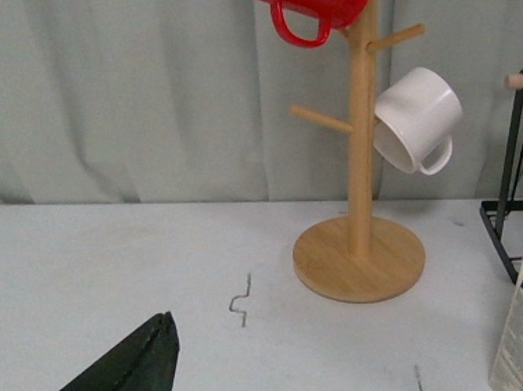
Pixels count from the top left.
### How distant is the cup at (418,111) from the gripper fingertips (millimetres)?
373 mm.

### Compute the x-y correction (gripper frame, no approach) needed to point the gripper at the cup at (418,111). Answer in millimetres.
Right: 54 mm, then down: 94 mm.

